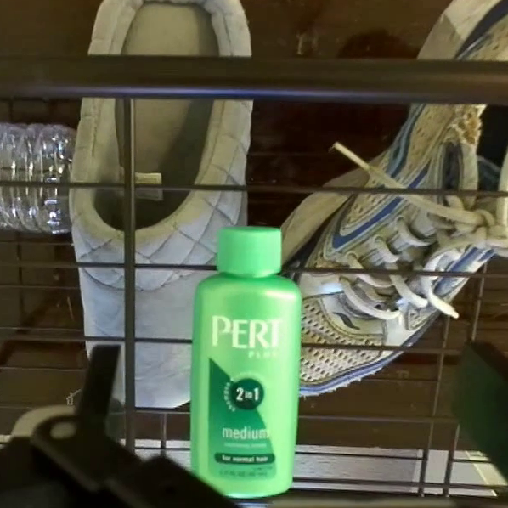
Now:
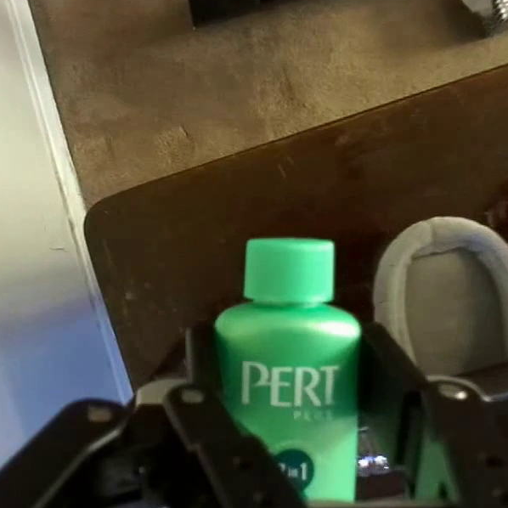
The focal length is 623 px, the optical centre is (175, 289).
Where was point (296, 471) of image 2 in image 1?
moved
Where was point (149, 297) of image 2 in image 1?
out of view
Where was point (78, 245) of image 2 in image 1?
out of view
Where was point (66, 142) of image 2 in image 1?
out of view
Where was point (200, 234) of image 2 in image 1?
out of view
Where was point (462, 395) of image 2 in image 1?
on the gripper
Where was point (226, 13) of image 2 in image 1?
out of view
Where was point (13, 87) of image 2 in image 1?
out of view
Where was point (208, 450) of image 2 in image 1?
on the gripper
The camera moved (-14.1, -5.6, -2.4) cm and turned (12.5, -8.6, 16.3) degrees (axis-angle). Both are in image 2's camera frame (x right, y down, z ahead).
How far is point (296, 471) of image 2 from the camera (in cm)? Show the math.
Same point in image 1: it moved, so can't triangulate
Estimated depth ≈ 15.4 cm
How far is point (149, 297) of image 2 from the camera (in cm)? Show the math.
Same point in image 1: out of view, so can't triangulate
Estimated depth ≈ 58.9 cm
